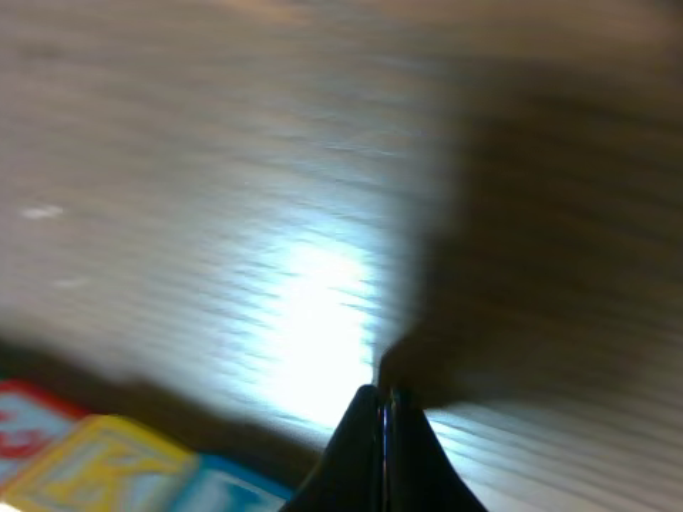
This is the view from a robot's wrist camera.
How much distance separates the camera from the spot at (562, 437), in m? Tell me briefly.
The camera is separated from the spot at (562, 437) by 0.090 metres.

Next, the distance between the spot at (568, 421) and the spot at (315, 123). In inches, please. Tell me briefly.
The 3D distance between the spot at (568, 421) and the spot at (315, 123) comes to 3.0 inches.

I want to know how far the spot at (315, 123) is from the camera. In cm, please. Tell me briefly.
From where the picture was taken, the spot at (315, 123) is about 8.7 centimetres away.

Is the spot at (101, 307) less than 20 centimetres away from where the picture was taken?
Yes

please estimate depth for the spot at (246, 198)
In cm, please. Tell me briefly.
The distance between the lens and the spot at (246, 198) is 9.6 centimetres.

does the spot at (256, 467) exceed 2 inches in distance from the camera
Yes

